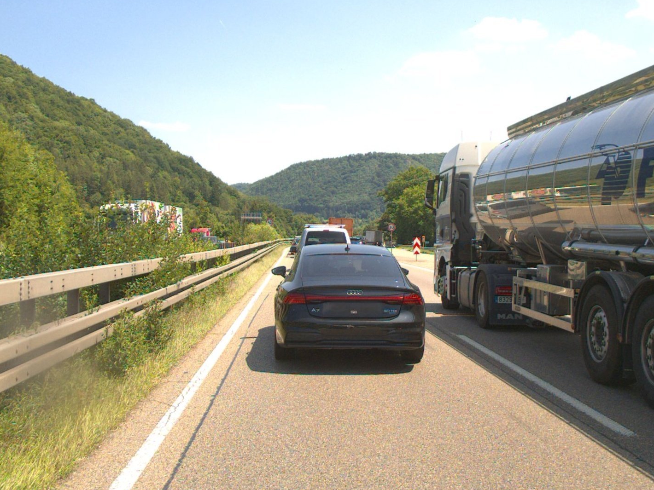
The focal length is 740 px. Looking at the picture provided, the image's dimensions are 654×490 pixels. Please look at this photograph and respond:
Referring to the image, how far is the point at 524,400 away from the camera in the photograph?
22.9 ft

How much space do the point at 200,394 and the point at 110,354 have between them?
1.01 meters

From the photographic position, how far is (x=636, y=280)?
7552 millimetres

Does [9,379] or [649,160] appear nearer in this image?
[9,379]

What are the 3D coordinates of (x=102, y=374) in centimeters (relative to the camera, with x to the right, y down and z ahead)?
(-207, 114, 681)

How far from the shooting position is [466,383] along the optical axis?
7821mm

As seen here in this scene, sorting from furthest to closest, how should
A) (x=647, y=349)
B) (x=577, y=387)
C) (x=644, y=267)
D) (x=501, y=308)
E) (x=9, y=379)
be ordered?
(x=501, y=308)
(x=644, y=267)
(x=577, y=387)
(x=647, y=349)
(x=9, y=379)

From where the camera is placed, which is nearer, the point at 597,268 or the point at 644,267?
the point at 644,267

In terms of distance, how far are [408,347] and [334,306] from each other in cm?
94

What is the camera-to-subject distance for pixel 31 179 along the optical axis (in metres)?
69.4

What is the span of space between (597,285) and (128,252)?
5.94m

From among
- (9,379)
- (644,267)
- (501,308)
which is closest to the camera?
(9,379)

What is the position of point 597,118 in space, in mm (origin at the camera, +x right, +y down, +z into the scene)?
(3306, -1482, 9132)

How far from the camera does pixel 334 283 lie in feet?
27.2

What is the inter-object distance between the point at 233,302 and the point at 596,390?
10.2 meters

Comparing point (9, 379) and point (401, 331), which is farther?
point (401, 331)

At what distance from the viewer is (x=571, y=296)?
1015cm

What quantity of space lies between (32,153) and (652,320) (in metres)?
70.3

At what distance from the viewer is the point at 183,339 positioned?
9.91 metres

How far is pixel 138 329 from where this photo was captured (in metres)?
8.15

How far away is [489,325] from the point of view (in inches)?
499

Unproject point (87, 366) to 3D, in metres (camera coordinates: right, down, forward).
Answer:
(-2.13, 1.03, 6.61)

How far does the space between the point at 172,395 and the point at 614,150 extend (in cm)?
540
